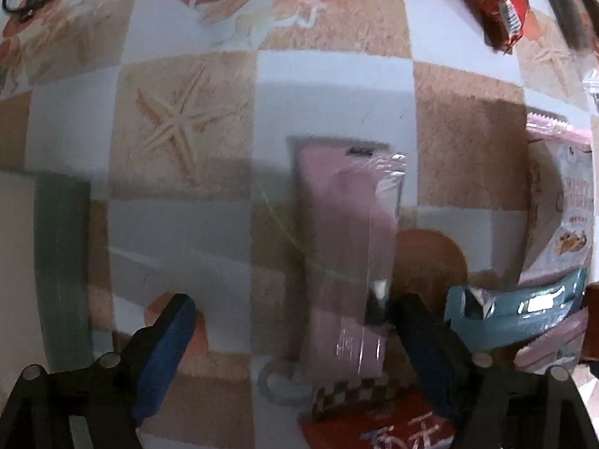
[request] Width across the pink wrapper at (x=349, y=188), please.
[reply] roughly 31 millimeters
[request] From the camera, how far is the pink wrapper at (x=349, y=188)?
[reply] I'd estimate 105 millimeters.
